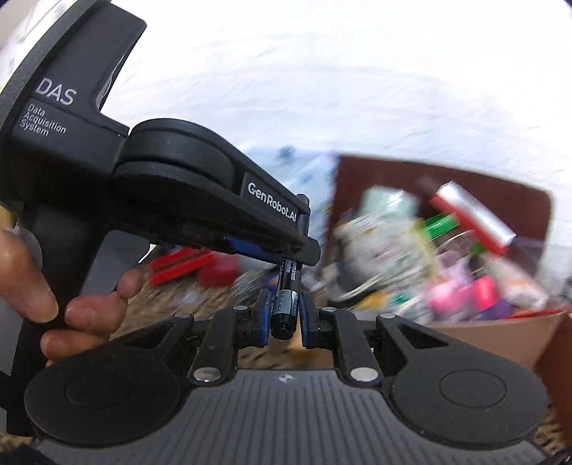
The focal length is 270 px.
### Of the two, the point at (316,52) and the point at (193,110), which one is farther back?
point at (193,110)

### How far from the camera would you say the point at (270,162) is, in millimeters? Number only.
504

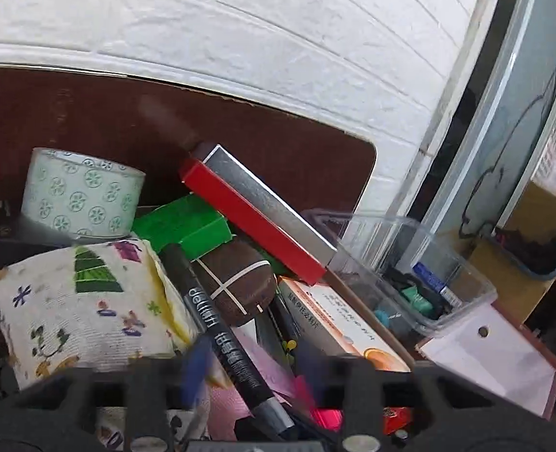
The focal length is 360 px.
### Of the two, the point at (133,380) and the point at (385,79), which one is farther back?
point at (385,79)

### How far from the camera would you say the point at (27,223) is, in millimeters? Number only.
189

